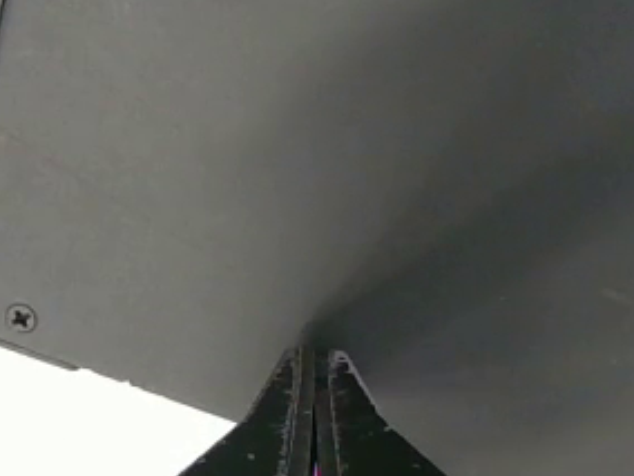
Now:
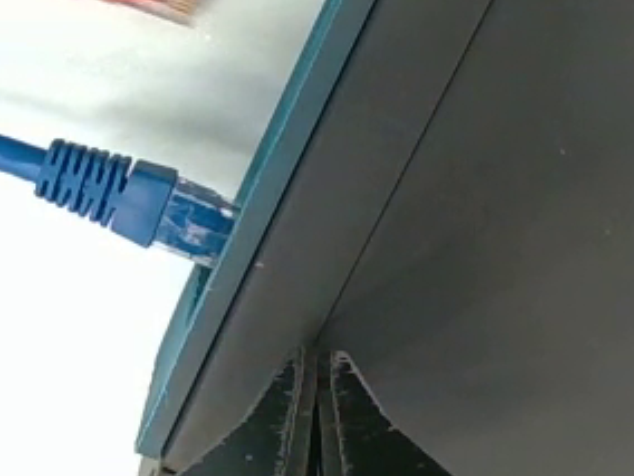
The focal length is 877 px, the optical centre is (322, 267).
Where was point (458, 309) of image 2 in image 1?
moved
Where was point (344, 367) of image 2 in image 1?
on the gripper
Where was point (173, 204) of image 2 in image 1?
moved
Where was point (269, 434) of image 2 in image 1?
on the gripper
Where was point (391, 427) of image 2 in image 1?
on the gripper
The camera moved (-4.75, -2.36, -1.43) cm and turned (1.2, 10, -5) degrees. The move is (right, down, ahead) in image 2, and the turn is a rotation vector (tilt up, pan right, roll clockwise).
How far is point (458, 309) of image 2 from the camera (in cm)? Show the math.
Match in image 1: it moved, so can't triangulate
Depth ≈ 15.1 cm
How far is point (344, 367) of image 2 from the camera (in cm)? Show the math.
Match in image 1: it moves with the camera, so can't triangulate
Depth ≈ 13.3 cm
